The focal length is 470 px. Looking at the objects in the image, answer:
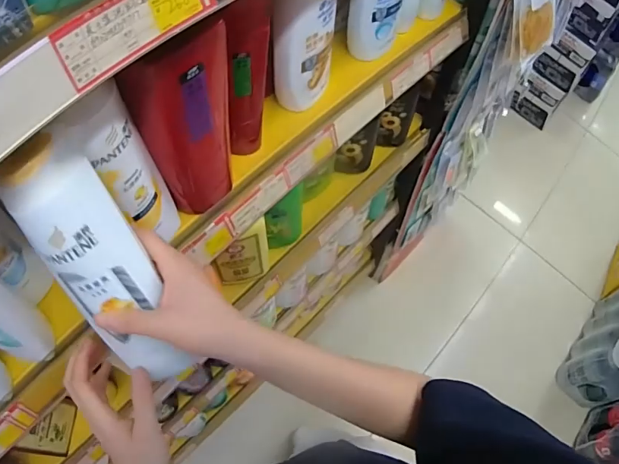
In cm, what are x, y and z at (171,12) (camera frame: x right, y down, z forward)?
(-7.5, -11.8, 22.4)

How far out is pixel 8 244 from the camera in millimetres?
329

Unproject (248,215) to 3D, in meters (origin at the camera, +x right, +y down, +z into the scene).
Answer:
(-0.064, -0.017, 0.483)

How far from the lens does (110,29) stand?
205 mm

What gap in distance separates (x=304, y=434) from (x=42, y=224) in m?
1.22

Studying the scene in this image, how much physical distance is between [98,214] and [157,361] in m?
0.13

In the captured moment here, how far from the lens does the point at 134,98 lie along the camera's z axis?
11.25 inches

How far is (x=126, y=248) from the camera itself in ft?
0.96

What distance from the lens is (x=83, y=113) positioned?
251 mm

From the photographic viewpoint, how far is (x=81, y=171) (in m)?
0.26

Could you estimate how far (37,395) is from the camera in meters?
0.37

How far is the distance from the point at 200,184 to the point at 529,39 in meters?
0.52

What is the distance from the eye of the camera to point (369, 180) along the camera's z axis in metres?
0.82

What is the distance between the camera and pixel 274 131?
0.50 m

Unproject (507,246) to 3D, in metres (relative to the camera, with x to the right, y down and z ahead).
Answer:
(0.728, 0.056, 1.608)
